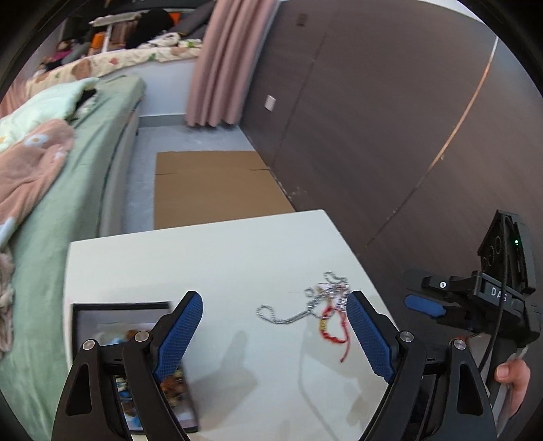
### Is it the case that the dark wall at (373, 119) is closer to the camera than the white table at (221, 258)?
No

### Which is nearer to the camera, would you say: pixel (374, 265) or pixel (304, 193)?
Pixel (374, 265)

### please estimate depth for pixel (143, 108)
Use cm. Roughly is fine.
~109 cm

